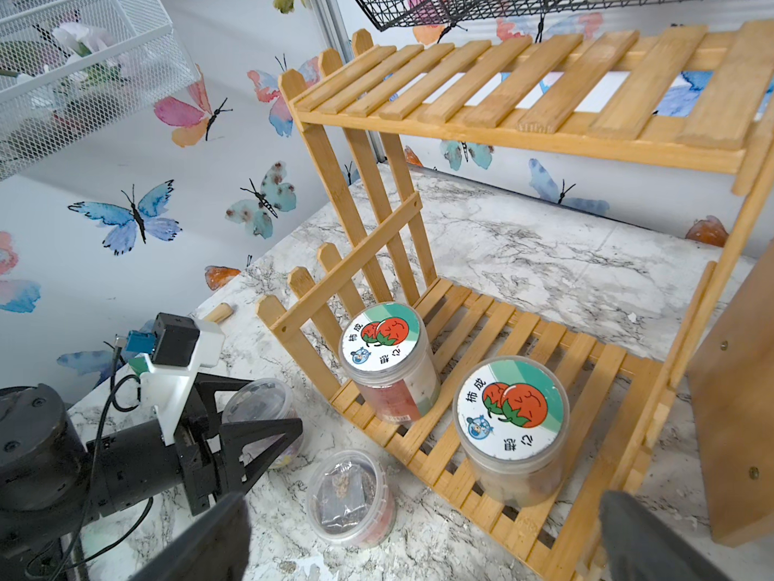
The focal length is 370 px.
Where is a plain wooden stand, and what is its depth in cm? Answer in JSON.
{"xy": [720, 141], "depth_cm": 12.6}
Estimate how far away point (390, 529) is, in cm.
33.3
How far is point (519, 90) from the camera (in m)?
0.192
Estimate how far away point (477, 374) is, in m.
0.291
